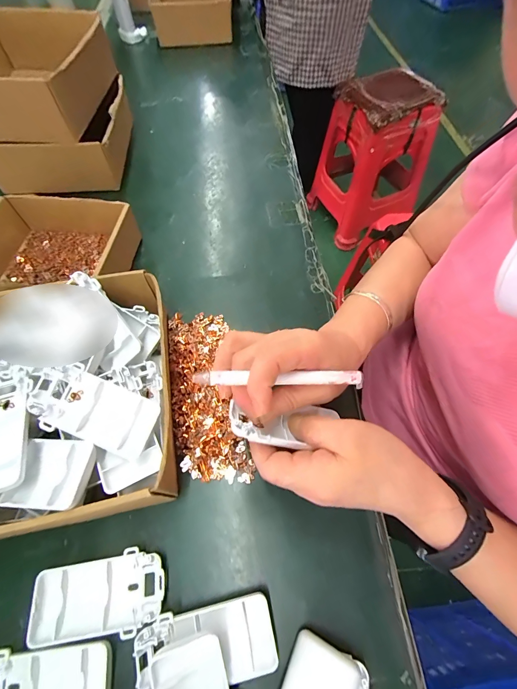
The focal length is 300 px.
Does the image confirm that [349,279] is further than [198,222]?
Yes

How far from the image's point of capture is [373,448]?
0.645 feet

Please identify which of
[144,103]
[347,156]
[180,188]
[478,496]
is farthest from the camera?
[347,156]

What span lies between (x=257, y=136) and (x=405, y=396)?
497mm

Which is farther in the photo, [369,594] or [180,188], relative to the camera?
[180,188]

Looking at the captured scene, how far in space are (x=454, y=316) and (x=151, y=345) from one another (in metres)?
0.264

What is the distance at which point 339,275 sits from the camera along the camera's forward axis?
4.993ft

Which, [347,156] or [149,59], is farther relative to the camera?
[347,156]

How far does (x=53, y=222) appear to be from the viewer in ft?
1.322

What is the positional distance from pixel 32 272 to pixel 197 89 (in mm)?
505

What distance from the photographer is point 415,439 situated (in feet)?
1.080

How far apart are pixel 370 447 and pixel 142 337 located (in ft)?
0.719

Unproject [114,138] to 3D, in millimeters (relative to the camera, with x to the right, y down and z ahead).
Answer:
(-205, -292, 432)

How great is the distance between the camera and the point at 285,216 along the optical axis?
435 millimetres

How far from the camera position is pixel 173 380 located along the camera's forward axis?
31.1 cm

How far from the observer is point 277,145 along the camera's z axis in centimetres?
52.3

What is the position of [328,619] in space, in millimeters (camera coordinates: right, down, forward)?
(53, 207, 229)

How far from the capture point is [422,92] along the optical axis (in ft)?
3.322

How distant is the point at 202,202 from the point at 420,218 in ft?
0.985

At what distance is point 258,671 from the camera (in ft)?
0.683

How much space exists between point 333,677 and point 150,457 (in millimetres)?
191

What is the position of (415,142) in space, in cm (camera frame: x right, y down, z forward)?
(56.5, -72.8, 109.9)

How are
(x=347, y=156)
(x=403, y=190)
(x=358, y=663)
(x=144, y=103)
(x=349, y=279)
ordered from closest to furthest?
(x=358, y=663) < (x=144, y=103) < (x=349, y=279) < (x=403, y=190) < (x=347, y=156)
